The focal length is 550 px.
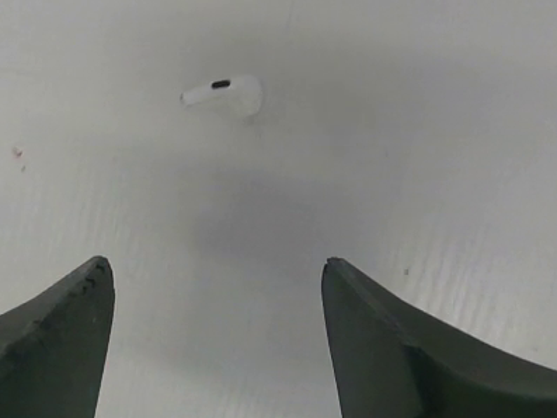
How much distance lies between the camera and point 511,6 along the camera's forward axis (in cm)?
21.5

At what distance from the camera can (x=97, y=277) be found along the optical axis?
0.13 metres

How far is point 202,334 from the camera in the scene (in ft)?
0.73

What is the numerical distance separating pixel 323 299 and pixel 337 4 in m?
0.12

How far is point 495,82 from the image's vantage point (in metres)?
0.21

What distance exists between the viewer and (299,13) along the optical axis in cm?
22.2

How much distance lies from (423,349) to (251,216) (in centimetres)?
13.9

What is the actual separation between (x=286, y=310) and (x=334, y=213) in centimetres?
4.3

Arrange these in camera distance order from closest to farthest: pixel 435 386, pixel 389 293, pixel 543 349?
pixel 435 386 < pixel 389 293 < pixel 543 349

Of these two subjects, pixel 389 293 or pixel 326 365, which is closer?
pixel 389 293

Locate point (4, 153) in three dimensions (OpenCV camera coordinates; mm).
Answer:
(-122, -25, 232)

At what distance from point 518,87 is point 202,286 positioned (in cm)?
14.5

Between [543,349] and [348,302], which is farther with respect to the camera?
[543,349]

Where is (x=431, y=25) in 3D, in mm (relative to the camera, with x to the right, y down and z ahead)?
(59, -71, 217)

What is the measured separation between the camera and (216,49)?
22.4 centimetres

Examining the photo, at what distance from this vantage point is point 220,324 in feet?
0.73

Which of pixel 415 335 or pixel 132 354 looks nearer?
pixel 415 335

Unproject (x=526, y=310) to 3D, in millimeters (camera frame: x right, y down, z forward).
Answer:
(93, 38, 214)

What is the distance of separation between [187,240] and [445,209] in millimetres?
103

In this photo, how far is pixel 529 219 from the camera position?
21.4 centimetres

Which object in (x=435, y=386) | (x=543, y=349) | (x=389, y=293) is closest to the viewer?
(x=435, y=386)

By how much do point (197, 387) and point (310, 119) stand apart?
0.12 m

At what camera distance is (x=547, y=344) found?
0.21 meters
